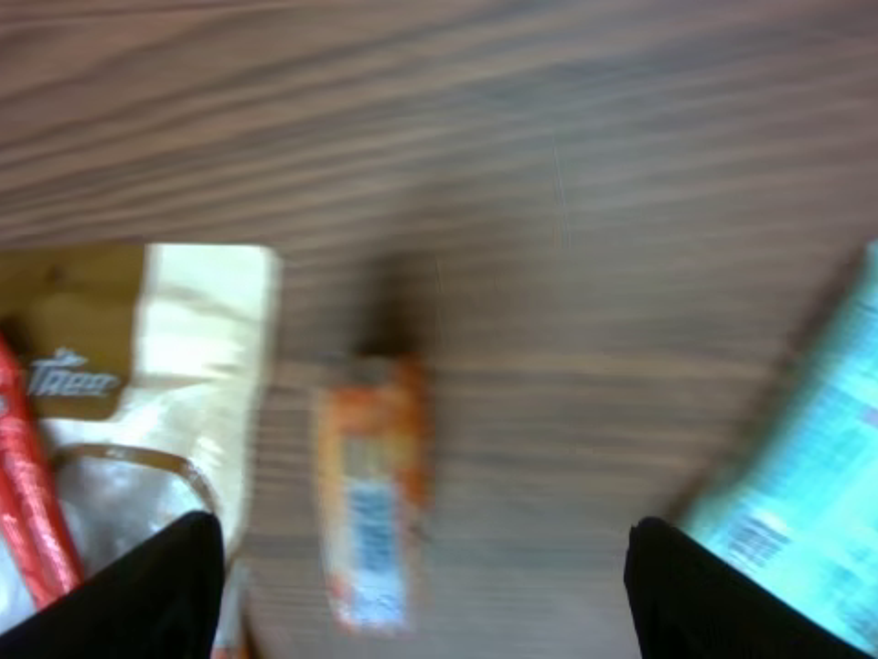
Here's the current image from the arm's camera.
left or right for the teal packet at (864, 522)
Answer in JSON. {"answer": "right"}
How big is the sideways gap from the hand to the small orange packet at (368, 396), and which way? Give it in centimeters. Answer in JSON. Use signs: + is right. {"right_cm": -1.8}
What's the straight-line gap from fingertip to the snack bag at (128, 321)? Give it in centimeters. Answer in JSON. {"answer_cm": 15.8}
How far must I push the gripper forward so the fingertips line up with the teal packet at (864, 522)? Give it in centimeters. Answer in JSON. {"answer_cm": 7.3}
